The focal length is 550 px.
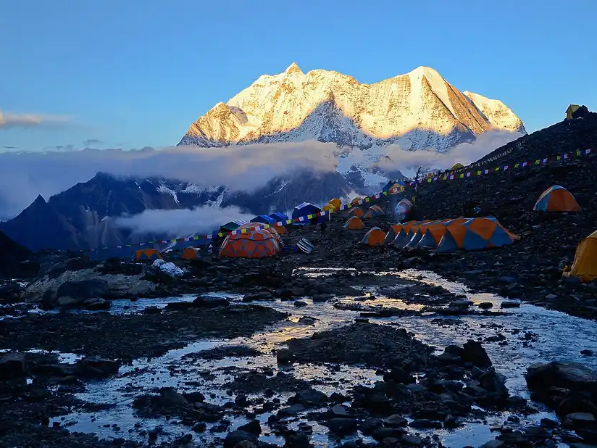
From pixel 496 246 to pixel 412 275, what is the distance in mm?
6340

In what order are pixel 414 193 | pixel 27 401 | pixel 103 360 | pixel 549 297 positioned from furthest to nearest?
pixel 414 193 > pixel 549 297 > pixel 103 360 > pixel 27 401

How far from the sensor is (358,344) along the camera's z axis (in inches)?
376

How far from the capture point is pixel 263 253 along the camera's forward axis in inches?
1288

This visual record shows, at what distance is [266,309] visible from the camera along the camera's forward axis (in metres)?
13.9

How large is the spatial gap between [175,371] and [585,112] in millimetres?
65233

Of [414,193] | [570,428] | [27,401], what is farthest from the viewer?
[414,193]

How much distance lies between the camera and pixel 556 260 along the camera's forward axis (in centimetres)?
1957

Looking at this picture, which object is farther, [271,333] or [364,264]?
[364,264]

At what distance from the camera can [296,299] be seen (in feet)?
52.4

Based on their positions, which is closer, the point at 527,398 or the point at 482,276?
the point at 527,398

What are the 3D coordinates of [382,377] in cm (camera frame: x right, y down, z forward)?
(119, 216, 775)

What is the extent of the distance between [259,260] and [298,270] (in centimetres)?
625

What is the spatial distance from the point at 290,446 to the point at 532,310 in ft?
29.9

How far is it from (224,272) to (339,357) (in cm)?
1378

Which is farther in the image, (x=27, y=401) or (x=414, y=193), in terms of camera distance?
(x=414, y=193)

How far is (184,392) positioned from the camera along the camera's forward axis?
7240 millimetres

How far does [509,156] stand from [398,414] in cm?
5367

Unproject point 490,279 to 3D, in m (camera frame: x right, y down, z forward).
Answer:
(6.38, 1.84, 18.12)

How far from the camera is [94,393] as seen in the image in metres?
7.39

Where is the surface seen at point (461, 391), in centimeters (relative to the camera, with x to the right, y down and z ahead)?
(207, 213, 698)

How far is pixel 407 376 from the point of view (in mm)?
7397

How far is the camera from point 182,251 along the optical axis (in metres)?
38.7
